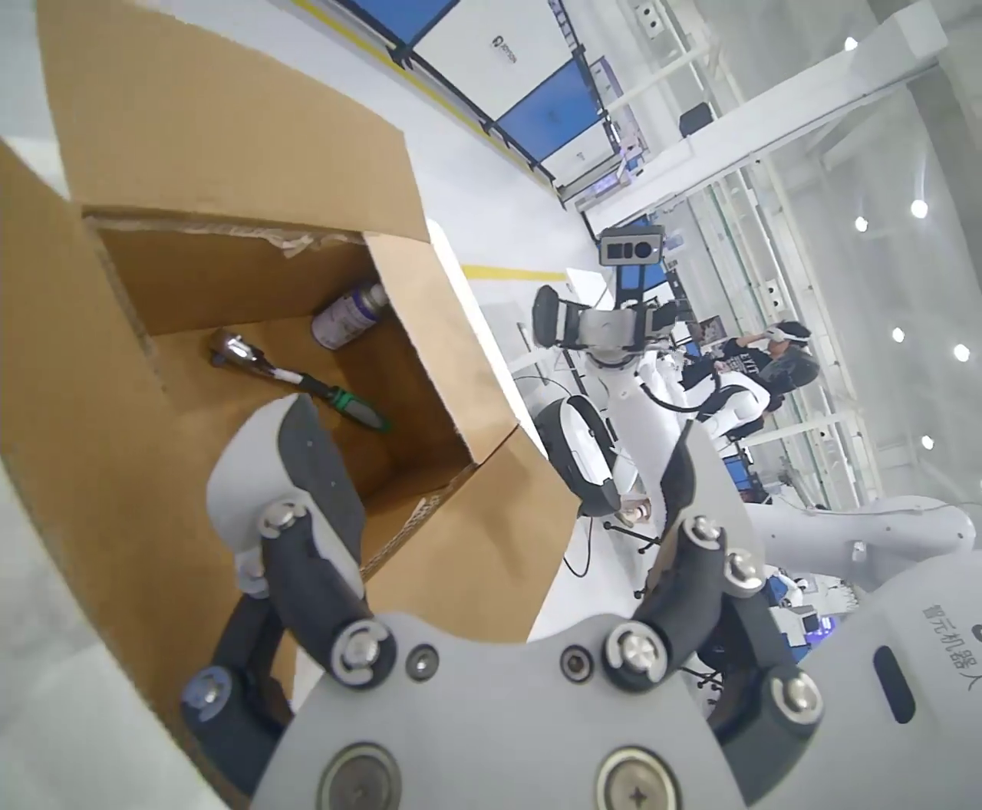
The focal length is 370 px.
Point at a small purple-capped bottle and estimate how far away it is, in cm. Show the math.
Position in the image: (350, 314)
Edges: (338, 298), (364, 332)
Apparent size = sqrt((364 - 338)^2 + (332 - 298)^2) = 43 px
Real size: about 4.3 cm
Distance from the camera = focal length * real size / apparent size = 370 * 4.3 / 43 = 37.0 cm
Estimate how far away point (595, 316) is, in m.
0.38
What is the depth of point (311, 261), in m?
0.30
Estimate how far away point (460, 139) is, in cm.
297.0
